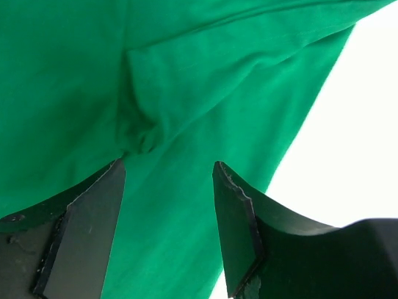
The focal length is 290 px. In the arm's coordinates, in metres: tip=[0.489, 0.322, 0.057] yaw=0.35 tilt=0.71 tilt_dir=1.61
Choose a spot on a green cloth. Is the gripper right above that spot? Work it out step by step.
Green cloth: pixel (55, 65)
Going straight down, the gripper lands at: (158, 154)
Error right in the image ≈ -0.054 m
Error up in the image ≈ 0.051 m
Image right, in the arm's axes = (cos(yaw), sin(yaw)) = (cos(0.35), sin(0.35)) = (0.939, 0.343)
Image up, in the arm's axes = (-sin(yaw), cos(yaw)) = (-0.343, 0.939)
Move = error right × image right + error up × image up = -0.054 × (0.939, 0.343) + 0.051 × (-0.343, 0.939) = (-0.068, 0.029) m
Target = tip + move = (0.489, 0.322) + (-0.068, 0.029) = (0.421, 0.351) m
Length of the move = √((-0.068)² + 0.029²) = 0.074 m
Lined up (within 0.02 m)? 0.074 ≥ 0.02, so no
